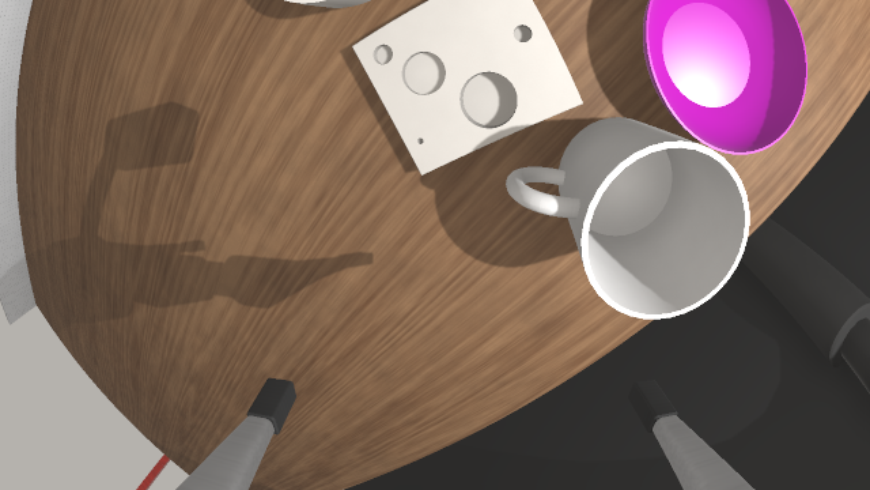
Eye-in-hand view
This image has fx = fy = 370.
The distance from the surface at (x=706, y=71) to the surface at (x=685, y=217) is 0.11 metres.
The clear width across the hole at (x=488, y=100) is 0.04 metres.
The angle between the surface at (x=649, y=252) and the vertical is 0°.
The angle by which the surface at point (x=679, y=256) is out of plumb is 0°.
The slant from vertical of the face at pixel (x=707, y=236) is 0°.
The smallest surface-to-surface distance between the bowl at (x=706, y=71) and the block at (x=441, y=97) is 0.05 metres.
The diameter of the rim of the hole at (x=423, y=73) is 0.03 metres.
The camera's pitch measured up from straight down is 28°.
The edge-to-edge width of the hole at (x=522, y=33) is 0.01 metres.
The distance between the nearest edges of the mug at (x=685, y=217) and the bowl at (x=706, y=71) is 0.01 metres.
